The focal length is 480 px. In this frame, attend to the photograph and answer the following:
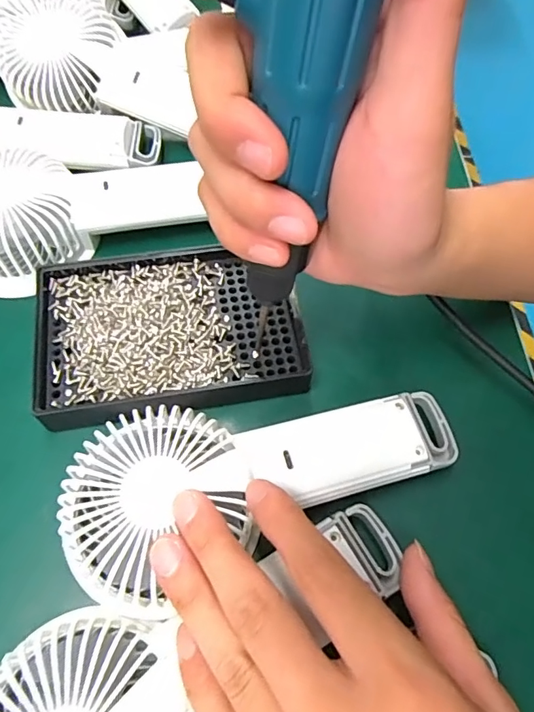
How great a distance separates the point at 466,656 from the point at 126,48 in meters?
0.381

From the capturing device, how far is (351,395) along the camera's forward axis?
26.3 cm

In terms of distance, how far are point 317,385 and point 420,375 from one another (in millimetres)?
58

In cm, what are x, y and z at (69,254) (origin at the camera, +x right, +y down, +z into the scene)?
(-11.6, -5.9, 28.3)

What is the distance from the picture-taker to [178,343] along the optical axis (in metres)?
0.249

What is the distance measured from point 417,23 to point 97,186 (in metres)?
0.210

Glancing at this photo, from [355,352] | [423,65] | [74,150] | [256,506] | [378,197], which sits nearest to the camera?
[423,65]

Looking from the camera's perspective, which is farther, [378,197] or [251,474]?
[251,474]

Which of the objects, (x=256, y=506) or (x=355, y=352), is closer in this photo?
(x=256, y=506)

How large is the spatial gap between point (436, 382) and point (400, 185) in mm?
147

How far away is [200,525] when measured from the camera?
177 millimetres

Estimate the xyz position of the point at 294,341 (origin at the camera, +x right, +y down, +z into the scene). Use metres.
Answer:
(0.015, -0.008, 0.261)

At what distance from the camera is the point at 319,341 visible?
0.899 feet

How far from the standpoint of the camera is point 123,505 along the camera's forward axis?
19.3cm

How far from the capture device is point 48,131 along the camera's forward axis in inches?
12.15

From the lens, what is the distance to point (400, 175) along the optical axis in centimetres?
14.4

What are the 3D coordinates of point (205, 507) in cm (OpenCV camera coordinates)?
(-2.3, 5.7, 18.0)

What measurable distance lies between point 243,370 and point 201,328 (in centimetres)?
3.3

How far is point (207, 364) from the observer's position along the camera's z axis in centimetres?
25.0

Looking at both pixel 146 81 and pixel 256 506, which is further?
pixel 146 81

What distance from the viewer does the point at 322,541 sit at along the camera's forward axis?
167 millimetres

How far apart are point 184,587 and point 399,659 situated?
0.243 ft

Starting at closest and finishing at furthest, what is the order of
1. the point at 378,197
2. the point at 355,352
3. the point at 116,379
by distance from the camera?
the point at 378,197 → the point at 116,379 → the point at 355,352
